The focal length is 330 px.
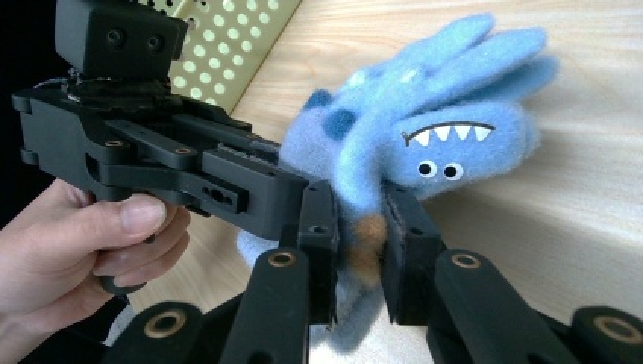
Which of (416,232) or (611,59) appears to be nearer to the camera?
(416,232)

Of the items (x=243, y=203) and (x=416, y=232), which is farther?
(x=243, y=203)

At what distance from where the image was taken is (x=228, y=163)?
0.381ft

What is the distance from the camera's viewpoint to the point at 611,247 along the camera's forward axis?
0.106 meters

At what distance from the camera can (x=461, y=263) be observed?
0.206 feet

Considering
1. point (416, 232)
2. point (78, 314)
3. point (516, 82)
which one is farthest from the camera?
point (78, 314)

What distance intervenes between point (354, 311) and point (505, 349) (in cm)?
4.9

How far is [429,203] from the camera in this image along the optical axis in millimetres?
149

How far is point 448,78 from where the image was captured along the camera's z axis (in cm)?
9.0

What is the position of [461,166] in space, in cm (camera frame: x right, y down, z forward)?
(3.6, -0.4, 8.5)

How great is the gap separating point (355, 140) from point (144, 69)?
0.134 meters

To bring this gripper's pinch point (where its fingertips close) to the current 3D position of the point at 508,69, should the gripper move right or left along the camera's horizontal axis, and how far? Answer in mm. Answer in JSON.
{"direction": "right", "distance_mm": 42}

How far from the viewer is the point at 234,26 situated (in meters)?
0.278

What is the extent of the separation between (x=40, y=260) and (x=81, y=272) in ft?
0.063

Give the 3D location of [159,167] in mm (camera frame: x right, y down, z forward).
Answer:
(-58, -5, 119)

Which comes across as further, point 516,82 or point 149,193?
point 149,193

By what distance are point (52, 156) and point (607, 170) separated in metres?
0.214

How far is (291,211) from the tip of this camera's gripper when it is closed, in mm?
19

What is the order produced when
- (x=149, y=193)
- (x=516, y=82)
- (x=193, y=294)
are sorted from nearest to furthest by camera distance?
1. (x=516, y=82)
2. (x=149, y=193)
3. (x=193, y=294)

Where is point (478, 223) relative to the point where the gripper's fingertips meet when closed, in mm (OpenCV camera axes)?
(56, 11, 23)

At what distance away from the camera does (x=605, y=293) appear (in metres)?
0.103

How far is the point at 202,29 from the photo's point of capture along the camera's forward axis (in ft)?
0.859

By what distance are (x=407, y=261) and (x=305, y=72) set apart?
0.714ft

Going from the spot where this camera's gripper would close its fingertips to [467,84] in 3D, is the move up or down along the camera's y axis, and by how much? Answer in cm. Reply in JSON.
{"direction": "up", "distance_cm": 3.3}

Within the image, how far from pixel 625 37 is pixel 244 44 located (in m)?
0.254

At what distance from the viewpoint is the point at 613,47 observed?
12.9 centimetres

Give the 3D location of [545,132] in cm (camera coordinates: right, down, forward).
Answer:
(9.1, -2.0, 13.2)
